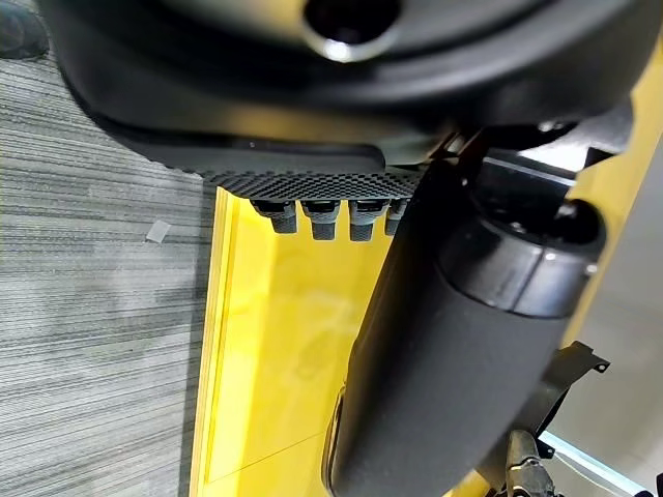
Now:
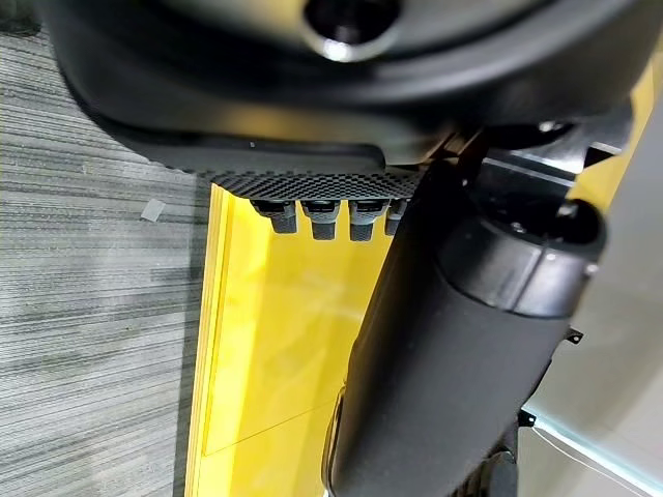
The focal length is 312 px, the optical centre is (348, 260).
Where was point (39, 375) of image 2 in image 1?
[42, 398]
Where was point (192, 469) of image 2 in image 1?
[194, 494]
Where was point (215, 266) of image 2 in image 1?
[218, 287]
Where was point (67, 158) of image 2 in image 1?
[74, 182]
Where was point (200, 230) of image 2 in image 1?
[205, 250]
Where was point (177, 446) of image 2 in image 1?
[181, 471]
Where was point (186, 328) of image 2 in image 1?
[191, 349]
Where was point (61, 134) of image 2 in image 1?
[68, 158]
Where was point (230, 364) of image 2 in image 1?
[233, 388]
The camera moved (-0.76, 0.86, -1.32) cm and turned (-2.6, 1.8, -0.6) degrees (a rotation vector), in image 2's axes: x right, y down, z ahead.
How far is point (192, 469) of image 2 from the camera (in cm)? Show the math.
Match in image 1: (194, 494)
Lens distortion: small
Corrected for the turn = (194, 494) rotated by (2.6, -1.8, 0.6) degrees = (184, 474)
Parallax in x = 184 - 192 = -8 px, too small to triangulate
Estimated depth: about 62.2 cm
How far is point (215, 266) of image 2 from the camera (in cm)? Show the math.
Match in image 1: (218, 287)
Lens distortion: small
Corrected for the turn = (218, 287) rotated by (2.6, -1.8, 0.6) degrees = (207, 272)
Parallax in x = 207 - 215 = -8 px, too small to triangulate
Estimated depth: about 49.4 cm
